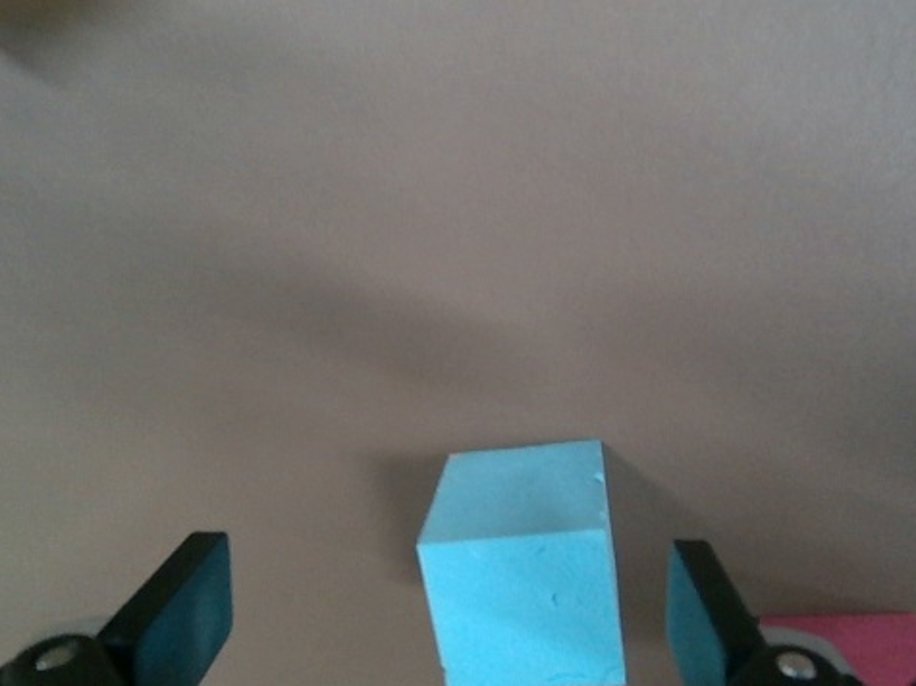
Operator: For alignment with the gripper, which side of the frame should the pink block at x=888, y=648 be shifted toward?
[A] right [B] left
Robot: B
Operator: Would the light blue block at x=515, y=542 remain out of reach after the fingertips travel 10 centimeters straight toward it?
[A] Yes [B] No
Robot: B
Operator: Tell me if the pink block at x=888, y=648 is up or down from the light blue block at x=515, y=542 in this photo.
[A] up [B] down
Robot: B
